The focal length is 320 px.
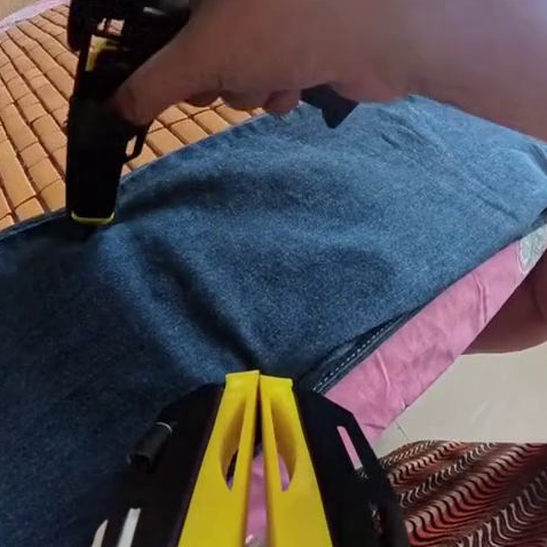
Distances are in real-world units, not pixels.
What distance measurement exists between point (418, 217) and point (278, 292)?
0.138 m

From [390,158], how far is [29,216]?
0.307 m

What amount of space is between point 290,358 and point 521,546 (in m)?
0.310

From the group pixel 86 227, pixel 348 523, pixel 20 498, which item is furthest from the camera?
pixel 86 227

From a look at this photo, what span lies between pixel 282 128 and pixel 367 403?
9.13 inches

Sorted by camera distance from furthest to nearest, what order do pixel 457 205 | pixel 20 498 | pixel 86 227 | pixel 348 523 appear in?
pixel 457 205 → pixel 86 227 → pixel 20 498 → pixel 348 523

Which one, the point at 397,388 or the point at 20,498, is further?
the point at 397,388

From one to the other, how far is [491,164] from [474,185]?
0.070m

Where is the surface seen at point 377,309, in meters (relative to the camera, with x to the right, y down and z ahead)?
(0.067, 0.021, 0.203)

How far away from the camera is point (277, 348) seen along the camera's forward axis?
18.1 cm

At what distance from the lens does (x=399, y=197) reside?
0.843ft

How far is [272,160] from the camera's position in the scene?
0.251 m

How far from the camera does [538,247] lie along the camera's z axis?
329 millimetres

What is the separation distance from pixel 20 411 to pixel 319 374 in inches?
7.08

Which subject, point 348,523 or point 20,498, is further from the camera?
point 20,498

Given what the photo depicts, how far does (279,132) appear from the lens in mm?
272

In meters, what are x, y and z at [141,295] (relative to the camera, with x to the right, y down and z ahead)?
(-0.079, 0.010, 0.184)

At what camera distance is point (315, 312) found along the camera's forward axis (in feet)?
0.637

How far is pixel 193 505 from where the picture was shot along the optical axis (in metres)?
0.059

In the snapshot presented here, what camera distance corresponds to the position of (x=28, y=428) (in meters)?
0.135

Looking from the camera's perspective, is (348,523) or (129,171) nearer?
(348,523)

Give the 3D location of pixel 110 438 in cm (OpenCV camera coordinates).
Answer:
(-8.9, 8.3, 14.2)

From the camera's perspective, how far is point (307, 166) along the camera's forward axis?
0.253 meters
